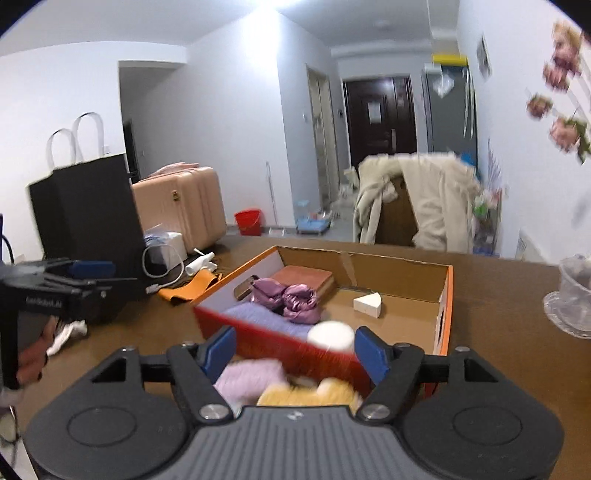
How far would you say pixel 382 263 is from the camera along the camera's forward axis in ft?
1.46

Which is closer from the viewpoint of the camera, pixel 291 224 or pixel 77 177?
pixel 77 177

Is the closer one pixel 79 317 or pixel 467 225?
pixel 79 317

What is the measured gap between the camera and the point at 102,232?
0.47 m

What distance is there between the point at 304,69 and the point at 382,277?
345.0 cm

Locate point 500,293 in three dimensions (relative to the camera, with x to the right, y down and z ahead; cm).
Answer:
(37.7, 4.9, 40.6)

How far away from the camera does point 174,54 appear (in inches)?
96.96

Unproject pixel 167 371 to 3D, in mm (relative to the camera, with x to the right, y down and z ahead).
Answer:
(-43, 34, 79)

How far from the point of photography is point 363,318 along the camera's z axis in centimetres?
41.0

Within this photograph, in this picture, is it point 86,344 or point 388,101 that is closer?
point 86,344

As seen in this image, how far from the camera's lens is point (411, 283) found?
1.400 ft

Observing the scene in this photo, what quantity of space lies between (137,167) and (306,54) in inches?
124.73

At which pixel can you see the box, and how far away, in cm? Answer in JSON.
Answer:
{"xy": [448, 291], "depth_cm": 32.0}

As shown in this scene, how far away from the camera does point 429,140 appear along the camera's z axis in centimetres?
244.1

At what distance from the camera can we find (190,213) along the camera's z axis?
67.8 cm

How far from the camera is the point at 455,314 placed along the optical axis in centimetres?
38.4

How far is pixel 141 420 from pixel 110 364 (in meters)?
0.03

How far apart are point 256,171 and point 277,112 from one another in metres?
0.72
